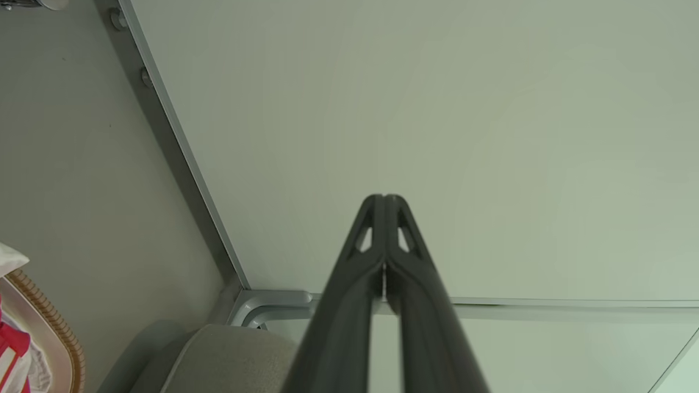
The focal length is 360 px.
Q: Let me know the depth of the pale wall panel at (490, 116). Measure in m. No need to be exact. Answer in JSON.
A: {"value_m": 0.58}
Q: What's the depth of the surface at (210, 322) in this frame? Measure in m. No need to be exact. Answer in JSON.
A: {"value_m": 0.92}
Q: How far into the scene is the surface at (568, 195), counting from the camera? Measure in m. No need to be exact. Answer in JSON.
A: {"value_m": 0.65}
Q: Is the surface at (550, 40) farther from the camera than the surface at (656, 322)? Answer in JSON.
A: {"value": false}
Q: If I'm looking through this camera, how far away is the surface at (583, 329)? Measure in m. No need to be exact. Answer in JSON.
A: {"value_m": 0.89}
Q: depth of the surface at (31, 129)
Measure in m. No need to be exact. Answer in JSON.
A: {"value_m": 0.50}
